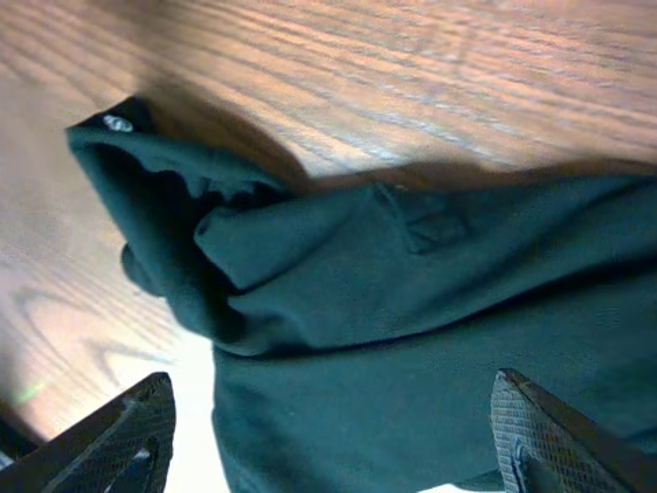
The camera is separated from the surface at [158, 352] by 377mm.
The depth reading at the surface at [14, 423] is 504mm.
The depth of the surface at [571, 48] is 208mm.
